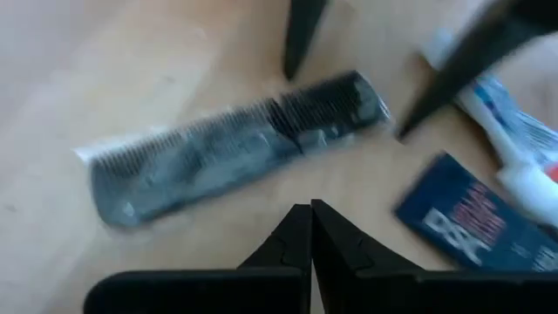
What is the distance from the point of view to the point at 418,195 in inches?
4.41

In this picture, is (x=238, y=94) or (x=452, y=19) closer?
(x=238, y=94)

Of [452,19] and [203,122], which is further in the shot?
[452,19]

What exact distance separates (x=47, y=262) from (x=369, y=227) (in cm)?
10.3

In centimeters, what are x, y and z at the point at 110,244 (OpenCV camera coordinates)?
(-5.2, 2.6, 8.5)

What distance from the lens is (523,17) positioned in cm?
8.7

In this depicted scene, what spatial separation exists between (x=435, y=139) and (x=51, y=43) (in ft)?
0.521

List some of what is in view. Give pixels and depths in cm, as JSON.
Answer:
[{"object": "white tube", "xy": [514, 139], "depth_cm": 12.6}]

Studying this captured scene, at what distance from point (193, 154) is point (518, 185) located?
5.35 inches

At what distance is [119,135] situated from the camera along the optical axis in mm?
96

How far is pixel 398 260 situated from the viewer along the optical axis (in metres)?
0.062

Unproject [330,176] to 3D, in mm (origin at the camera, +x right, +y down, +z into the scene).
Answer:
(19, 6, 109)

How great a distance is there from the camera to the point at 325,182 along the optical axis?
0.353 feet

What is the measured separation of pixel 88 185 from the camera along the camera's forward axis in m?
0.089

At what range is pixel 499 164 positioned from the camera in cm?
13.1

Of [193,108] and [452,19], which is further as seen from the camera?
[452,19]

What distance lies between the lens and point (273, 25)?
0.130 meters

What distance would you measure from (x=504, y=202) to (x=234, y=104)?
118 millimetres
